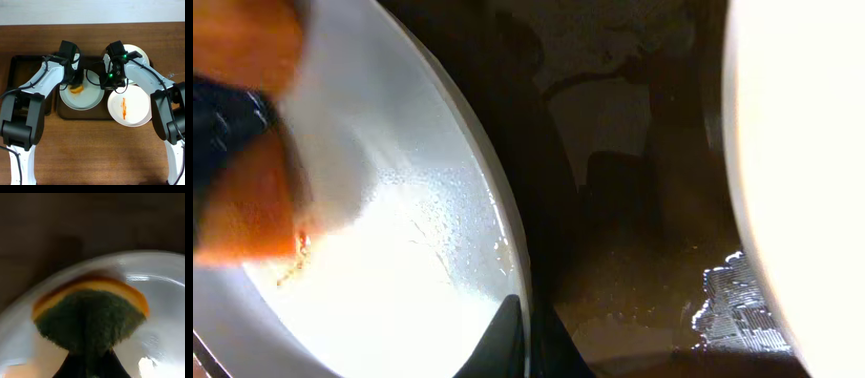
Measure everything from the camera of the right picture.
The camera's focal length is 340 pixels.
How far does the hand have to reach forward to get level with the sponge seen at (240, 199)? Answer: Around 2.9 cm.
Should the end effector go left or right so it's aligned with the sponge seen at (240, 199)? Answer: Left.
